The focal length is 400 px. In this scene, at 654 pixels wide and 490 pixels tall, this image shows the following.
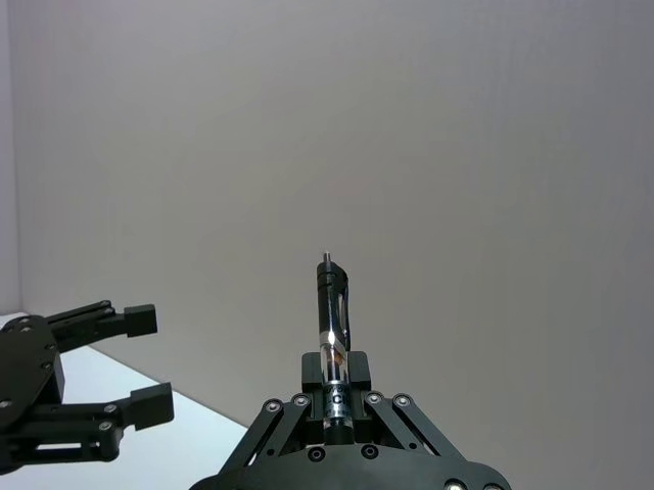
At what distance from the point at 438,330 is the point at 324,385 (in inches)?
8.15

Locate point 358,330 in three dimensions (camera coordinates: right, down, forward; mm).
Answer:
(31, 77, 365)

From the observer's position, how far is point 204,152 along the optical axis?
441 mm

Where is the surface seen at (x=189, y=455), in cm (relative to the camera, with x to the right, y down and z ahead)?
(-13.2, 20.7, 39.2)

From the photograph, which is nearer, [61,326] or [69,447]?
[69,447]

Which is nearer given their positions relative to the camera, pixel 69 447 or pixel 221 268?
pixel 69 447

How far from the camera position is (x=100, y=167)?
21.85 inches

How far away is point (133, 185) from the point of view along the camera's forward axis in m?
0.516

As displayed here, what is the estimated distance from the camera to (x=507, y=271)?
0.289m

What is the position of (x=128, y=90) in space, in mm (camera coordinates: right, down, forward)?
(-243, -193, 496)

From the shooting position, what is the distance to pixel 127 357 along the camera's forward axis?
0.582 m

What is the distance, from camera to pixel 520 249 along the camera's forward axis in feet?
0.926

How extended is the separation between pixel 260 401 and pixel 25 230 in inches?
22.23

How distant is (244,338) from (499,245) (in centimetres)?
28.5

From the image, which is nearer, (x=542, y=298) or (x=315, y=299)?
(x=542, y=298)

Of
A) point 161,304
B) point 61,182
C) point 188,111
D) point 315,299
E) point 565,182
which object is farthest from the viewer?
point 61,182

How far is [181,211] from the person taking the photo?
0.474 metres

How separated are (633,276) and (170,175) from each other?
0.450 metres

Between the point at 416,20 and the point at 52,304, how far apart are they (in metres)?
0.721

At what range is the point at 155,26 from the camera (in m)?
0.451

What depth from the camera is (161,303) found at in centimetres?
52.0

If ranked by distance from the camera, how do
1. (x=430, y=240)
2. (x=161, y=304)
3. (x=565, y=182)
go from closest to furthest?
(x=565, y=182) → (x=430, y=240) → (x=161, y=304)

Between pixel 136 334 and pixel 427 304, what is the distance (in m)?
0.216
